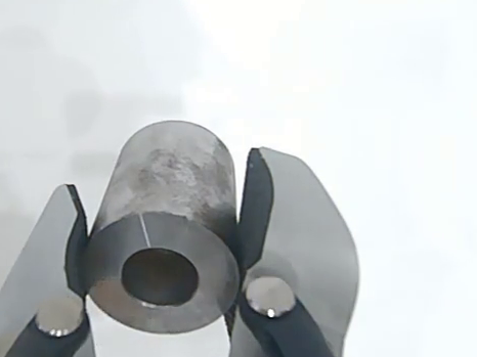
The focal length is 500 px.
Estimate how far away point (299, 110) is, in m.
0.233
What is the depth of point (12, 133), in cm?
23.2
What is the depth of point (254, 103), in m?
0.231
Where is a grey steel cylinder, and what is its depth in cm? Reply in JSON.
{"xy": [160, 252], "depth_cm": 11.2}
